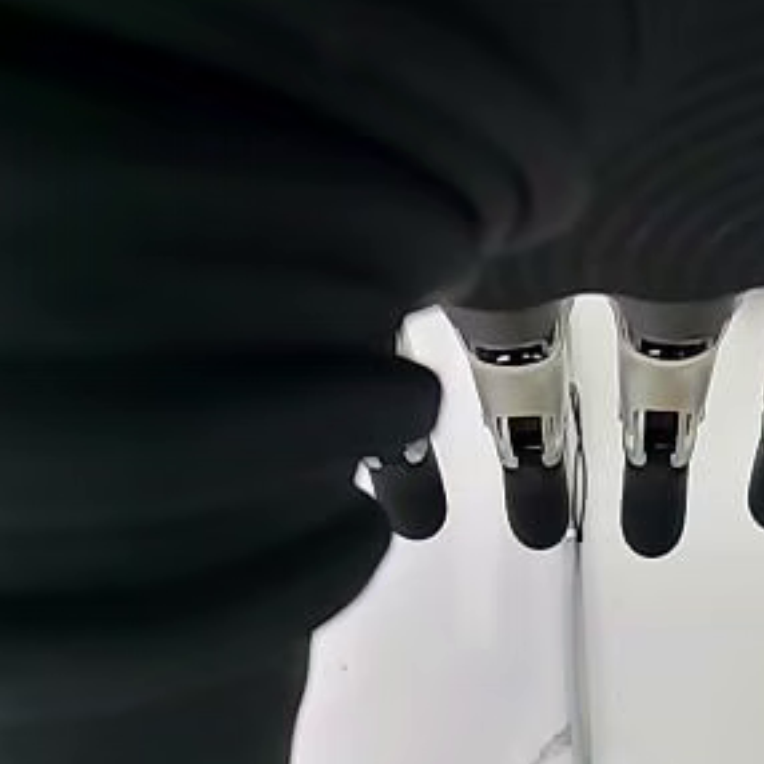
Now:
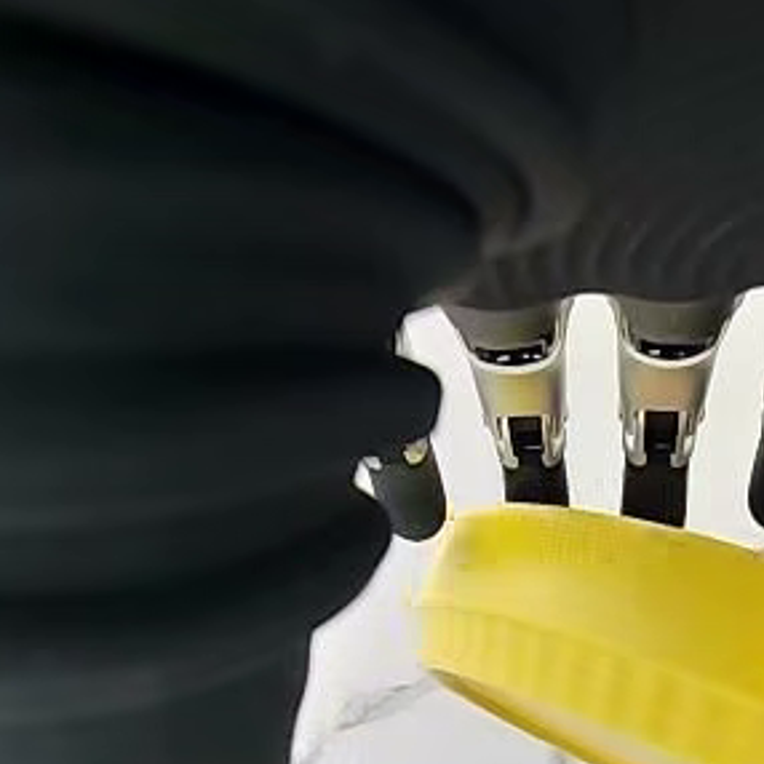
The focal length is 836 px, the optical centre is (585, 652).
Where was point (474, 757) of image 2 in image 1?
out of view
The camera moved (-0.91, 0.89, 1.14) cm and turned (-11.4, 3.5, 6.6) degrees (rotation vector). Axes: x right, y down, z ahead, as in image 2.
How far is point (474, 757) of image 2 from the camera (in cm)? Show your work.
Same point in image 1: out of view, so can't triangulate
Depth ≈ 46.6 cm
